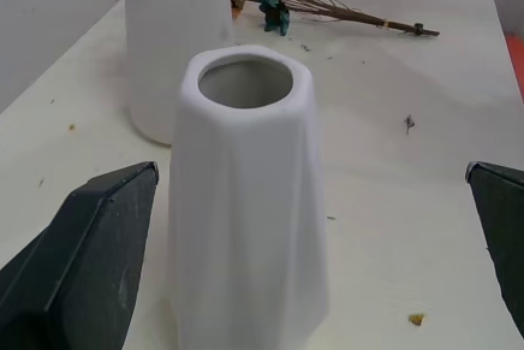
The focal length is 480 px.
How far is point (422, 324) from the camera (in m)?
0.234
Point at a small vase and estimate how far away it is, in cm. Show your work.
Pixel: (248, 262)
Edges: (170, 217), (322, 209)
Span in the image = sqrt((322 - 170)^2 + (217 - 209)^2) = 152 px
Real span: about 5.4 cm
Depth = focal length * real span / span in the image = 480 * 5.4 / 152 = 17.1 cm
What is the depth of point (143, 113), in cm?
31.4
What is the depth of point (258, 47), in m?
0.163
